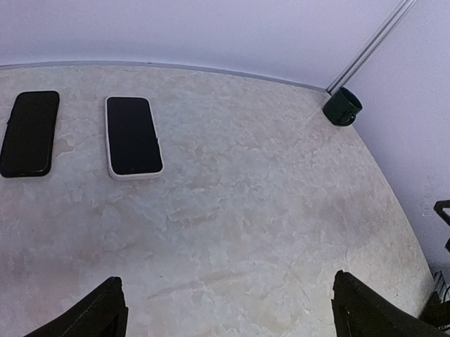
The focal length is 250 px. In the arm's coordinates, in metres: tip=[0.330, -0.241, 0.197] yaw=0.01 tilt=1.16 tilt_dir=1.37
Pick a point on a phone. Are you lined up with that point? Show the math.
Phone: pixel (25, 156)
Going straight down, the gripper lands at: (154, 314)
Offset right in the image ≈ -0.199 m
Offset up in the image ≈ 0.149 m
Image right, in the arm's axes = (cos(yaw), sin(yaw)) = (cos(0.01), sin(0.01)) = (1.000, 0.010)
Image up, in the arm's axes = (-sin(yaw), cos(yaw)) = (-0.010, 1.000)
Move = offset right × image right + offset up × image up = -0.199 × (1.000, 0.010) + 0.149 × (-0.010, 1.000) = (-0.200, 0.147) m
Target = tip + move = (0.330, -0.241) + (-0.200, 0.147) = (0.130, -0.094) m
Length of the move = √((-0.200)² + 0.147²) = 0.248 m
Lined up (within 0.02 m)? 0.248 ≥ 0.02, so no
